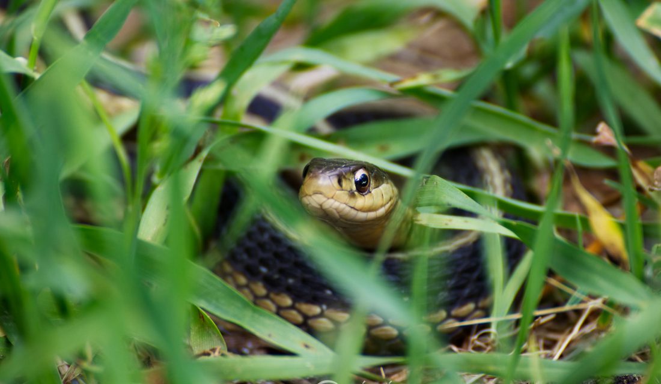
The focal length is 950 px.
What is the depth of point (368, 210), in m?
0.161
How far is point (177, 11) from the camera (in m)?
0.156
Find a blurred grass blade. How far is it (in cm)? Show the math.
Position in the image: (472, 123)
Opposite edges: (265, 60), (615, 163)
Span in pixels = √((615 − 265)² + (163 − 60)²) = 365 px
True span ≈ 6.9 cm
Distance = focal length × true span ÷ span in pixels = 950 × 6.9 ÷ 365 = 18.0 cm
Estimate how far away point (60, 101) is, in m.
0.141
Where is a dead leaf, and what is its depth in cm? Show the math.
Position in the image: (601, 222)
Opposite edges: (568, 167), (628, 264)
Span in pixels = √((628 − 568)² + (264 − 167)²) = 114 px
True span ≈ 1.9 cm
Distance = focal length × true span ÷ span in pixels = 950 × 1.9 ÷ 114 = 15.8 cm
